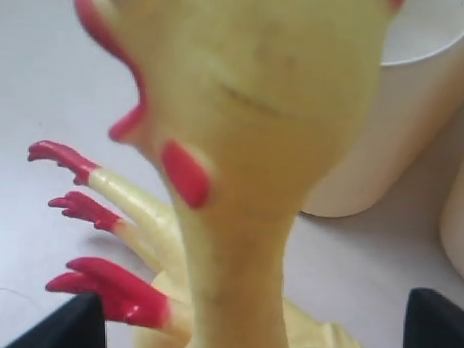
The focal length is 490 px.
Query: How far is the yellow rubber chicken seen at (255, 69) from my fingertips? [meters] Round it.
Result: I'd put it at 0.07 m.
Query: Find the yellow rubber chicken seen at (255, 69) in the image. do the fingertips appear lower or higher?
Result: The fingertips are lower in the image.
